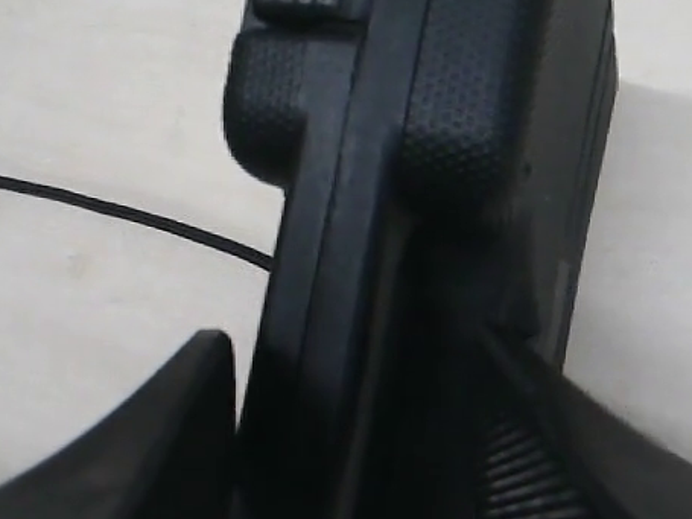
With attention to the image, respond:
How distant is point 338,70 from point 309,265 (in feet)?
0.097

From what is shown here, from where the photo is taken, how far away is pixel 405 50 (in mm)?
108

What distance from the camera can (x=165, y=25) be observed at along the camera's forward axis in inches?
16.28

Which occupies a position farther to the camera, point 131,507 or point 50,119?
point 50,119

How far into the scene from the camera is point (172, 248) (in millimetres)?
398

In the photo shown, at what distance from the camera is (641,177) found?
0.315 metres

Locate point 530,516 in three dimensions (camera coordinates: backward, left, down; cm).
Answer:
(-8.9, -2.1, 2.9)

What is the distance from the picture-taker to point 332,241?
0.359 ft

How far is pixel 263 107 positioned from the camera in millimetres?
115

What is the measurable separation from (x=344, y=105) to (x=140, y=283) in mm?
315

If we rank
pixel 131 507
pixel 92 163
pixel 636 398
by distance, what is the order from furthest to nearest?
pixel 92 163
pixel 636 398
pixel 131 507

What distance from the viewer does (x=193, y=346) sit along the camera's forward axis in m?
0.108

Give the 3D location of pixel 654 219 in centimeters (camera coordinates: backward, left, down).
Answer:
(-31.2, -12.6, -1.6)

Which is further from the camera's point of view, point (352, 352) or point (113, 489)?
point (352, 352)

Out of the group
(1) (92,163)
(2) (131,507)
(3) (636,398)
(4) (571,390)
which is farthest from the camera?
(1) (92,163)

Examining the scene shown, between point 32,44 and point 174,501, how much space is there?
437 mm

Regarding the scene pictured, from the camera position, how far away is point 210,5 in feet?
1.324

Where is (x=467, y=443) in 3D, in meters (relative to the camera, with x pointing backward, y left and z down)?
(-0.118, -0.019, 0.028)

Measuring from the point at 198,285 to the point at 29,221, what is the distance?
0.407ft

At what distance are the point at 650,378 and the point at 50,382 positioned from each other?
30.7cm

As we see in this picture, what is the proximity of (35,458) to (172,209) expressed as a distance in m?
0.158

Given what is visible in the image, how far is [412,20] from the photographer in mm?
108

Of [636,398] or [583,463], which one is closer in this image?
[583,463]
